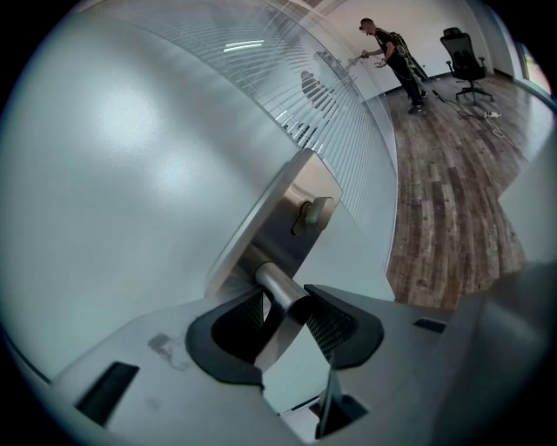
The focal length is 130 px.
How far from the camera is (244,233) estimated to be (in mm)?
100

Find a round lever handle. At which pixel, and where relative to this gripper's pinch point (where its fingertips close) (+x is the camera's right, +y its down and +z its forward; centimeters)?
(276, 284), offset (-1.1, -0.8, -1.9)

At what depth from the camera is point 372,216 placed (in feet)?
1.901

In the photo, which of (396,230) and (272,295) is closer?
(272,295)

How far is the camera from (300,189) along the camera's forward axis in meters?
0.112

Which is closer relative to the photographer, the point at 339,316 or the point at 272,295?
the point at 339,316

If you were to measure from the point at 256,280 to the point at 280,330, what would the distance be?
0.043 metres

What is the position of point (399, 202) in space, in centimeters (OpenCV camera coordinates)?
(107.5, -17.5, 93.9)

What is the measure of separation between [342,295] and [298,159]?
4.44 inches

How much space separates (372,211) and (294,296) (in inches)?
26.81

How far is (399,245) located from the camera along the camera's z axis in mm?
773

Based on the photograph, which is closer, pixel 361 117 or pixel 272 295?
pixel 272 295

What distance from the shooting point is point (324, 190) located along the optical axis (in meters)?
0.122

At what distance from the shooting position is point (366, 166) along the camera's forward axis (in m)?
0.565

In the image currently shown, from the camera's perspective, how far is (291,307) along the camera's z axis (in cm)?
7.4

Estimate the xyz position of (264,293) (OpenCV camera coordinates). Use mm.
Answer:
(-13, 55, 94)

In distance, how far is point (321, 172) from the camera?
0.391ft

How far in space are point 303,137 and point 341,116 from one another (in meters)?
0.354

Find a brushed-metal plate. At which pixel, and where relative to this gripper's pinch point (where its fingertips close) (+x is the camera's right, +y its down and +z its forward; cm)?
(280, 221), offset (-0.8, -5.4, -0.3)
